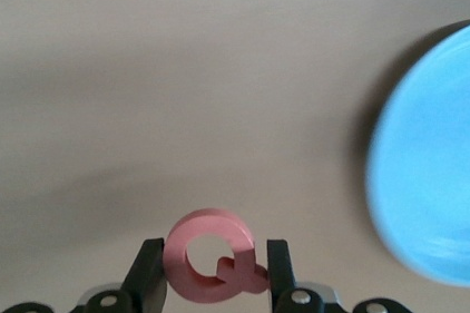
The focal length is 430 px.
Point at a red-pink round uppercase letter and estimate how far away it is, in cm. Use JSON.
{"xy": [238, 275], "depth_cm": 14.9}
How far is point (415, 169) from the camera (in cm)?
30.7
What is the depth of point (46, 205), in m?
0.277
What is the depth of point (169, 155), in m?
0.282
